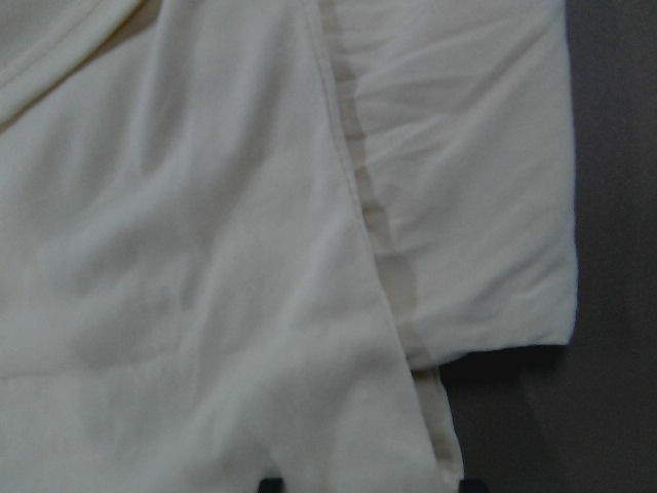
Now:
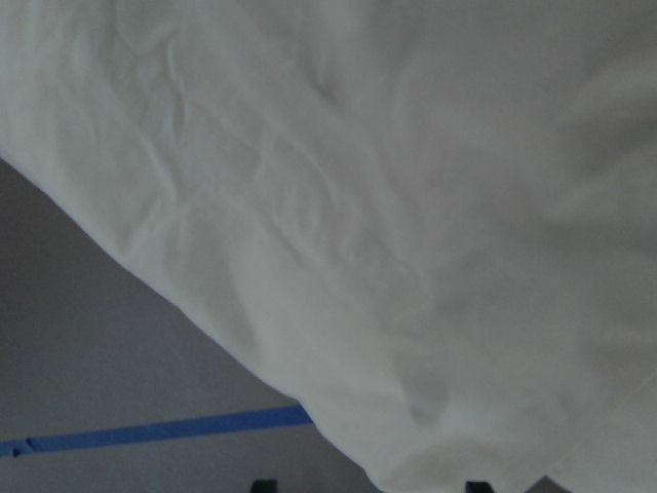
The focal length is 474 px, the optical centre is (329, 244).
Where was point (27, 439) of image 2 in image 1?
out of view
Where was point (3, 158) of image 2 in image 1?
out of view
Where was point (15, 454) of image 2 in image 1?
out of view
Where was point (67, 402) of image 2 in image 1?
out of view
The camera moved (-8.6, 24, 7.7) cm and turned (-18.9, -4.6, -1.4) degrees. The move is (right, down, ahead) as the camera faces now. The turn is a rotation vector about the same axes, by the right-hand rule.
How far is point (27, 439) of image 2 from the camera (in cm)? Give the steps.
Same point in image 1: out of view, so can't triangulate
Depth ≈ 28.1 cm
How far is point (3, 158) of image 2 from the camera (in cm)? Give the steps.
Same point in image 1: out of view, so can't triangulate
Depth ≈ 22.8 cm
